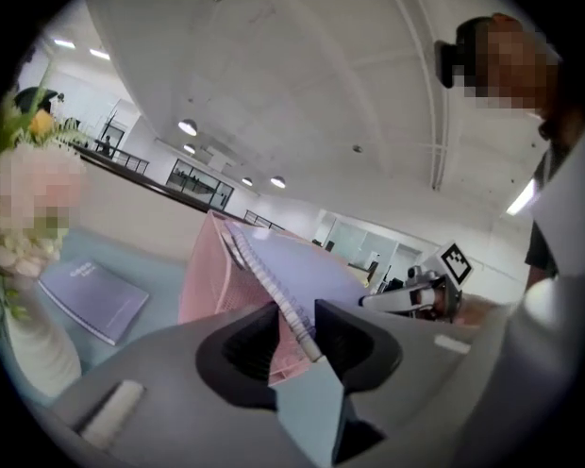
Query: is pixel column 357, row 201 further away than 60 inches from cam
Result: yes
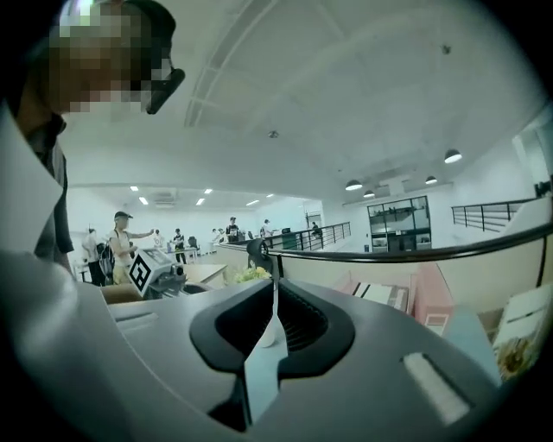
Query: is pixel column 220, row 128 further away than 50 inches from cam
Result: yes
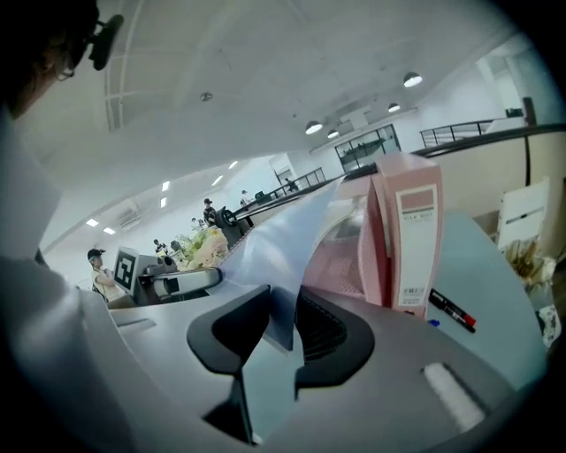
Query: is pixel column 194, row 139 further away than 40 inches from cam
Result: yes
